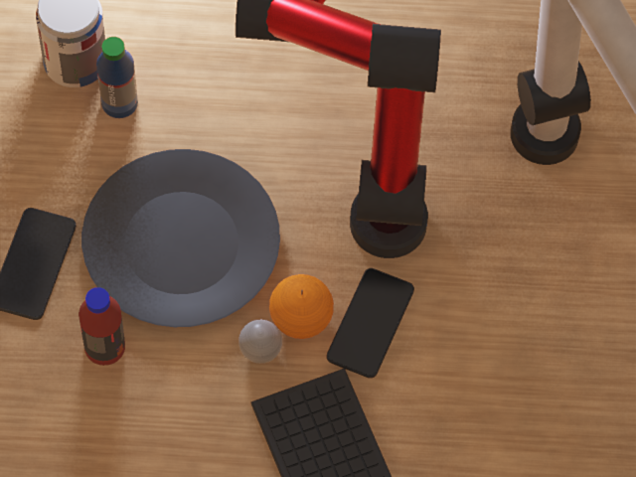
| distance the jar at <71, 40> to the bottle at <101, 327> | 0.4 m |
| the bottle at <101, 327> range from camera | 3.0 m |
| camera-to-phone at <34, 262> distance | 3.2 m |
